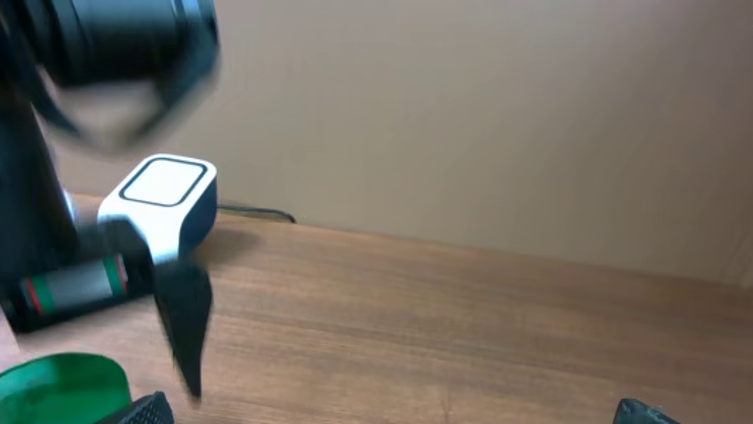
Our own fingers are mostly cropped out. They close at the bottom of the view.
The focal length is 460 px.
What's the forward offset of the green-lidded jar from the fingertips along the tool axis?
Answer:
Roughly 9.5 cm
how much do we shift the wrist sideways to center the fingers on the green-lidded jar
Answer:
Left 15.8 cm
